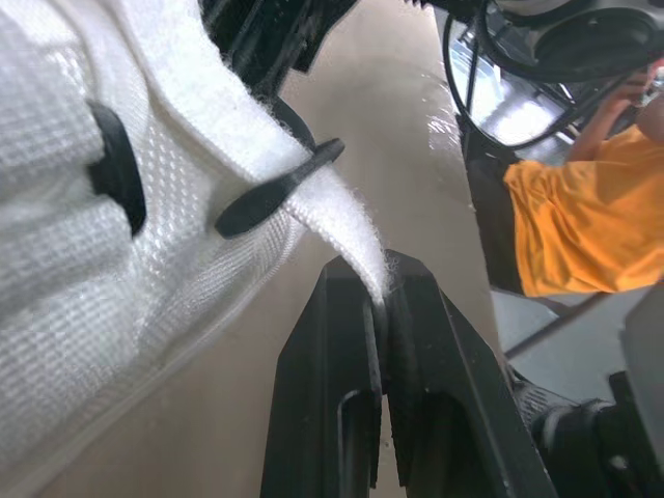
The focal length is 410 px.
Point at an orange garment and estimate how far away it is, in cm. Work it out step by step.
Pixel: (588, 217)
Edge pixels: (583, 161), (603, 291)
Apparent size = √((603 - 583)² + (291 - 161)²) = 132 px
Actual size ≈ 27.7 cm
Depth = focal length × actual size / apparent size = 410 × 27.7 / 132 = 86.0 cm
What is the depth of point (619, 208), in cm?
79.8
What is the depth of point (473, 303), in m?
0.17
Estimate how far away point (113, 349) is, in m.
0.06
